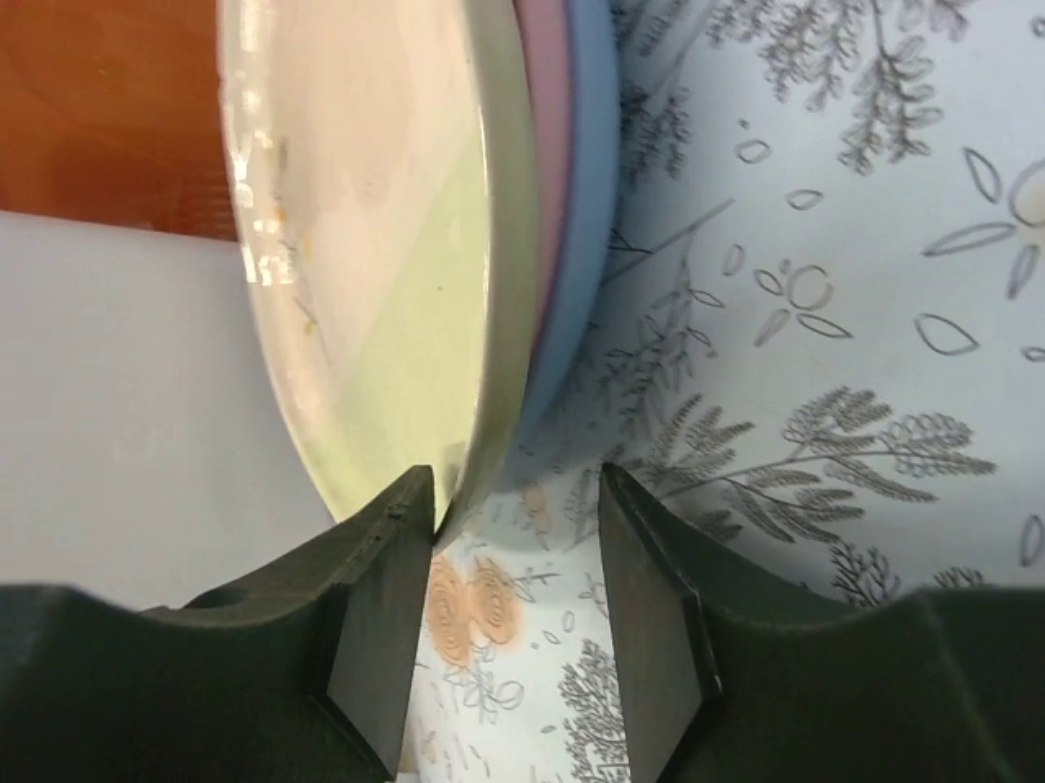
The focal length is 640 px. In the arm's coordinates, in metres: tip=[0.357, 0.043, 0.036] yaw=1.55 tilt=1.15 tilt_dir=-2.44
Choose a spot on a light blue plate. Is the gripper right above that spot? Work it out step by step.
Light blue plate: at (596, 88)
Spot straight below the gripper: (607, 466)
Offset right in the image ≈ 0.030 m
Offset up in the image ≈ 0.078 m
Image right, in the arm's axes = (cos(yaw), sin(yaw)) = (cos(1.55), sin(1.55)) = (0.021, 1.000)
Image up, in the arm's axes = (-sin(yaw), cos(yaw)) = (-1.000, 0.021)
Move = offset right × image right + offset up × image up = 0.030 × (0.021, 1.000) + 0.078 × (-1.000, 0.021) = (-0.077, 0.032) m
Target = tip + move = (0.357, 0.043) + (-0.077, 0.032) = (0.280, 0.075) m
Length of the move = √((-0.077)² + 0.032²) = 0.083 m
Lined up (within 0.02 m)? 0.083 ≥ 0.02, so no
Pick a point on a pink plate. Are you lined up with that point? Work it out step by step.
Pink plate: at (546, 44)
Spot straight below the gripper: (607, 466)
Offset right in the image ≈ 0.032 m (as if seen from straight overhead; perspective puts the point's pixel left of the landing spot)
Offset up in the image ≈ 0.082 m
Image right, in the arm's axes = (cos(yaw), sin(yaw)) = (cos(1.55), sin(1.55)) = (0.021, 1.000)
Image up, in the arm's axes = (-sin(yaw), cos(yaw)) = (-1.000, 0.021)
Move = offset right × image right + offset up × image up = 0.032 × (0.021, 1.000) + 0.082 × (-1.000, 0.021) = (-0.081, 0.034) m
Target = tip + move = (0.357, 0.043) + (-0.081, 0.034) = (0.276, 0.077) m
Length of the move = √((-0.081)² + 0.034²) = 0.088 m
Lined up (within 0.02 m)? 0.088 ≥ 0.02, so no
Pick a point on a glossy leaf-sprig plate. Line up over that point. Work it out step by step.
Glossy leaf-sprig plate: at (382, 159)
Spot straight below the gripper: (607, 466)
Offset right in the image ≈ -0.030 m
Offset up in the image ≈ 0.075 m
Image right, in the arm's axes = (cos(yaw), sin(yaw)) = (cos(1.55), sin(1.55)) = (0.021, 1.000)
Image up, in the arm's axes = (-sin(yaw), cos(yaw)) = (-1.000, 0.021)
Move = offset right × image right + offset up × image up = -0.030 × (0.021, 1.000) + 0.075 × (-1.000, 0.021) = (-0.076, -0.028) m
Target = tip + move = (0.357, 0.043) + (-0.076, -0.028) = (0.281, 0.015) m
Length of the move = √((-0.076)² + (-0.028)²) = 0.081 m
Lined up already (within 0.02 m)? 0.081 ≥ 0.02, so no
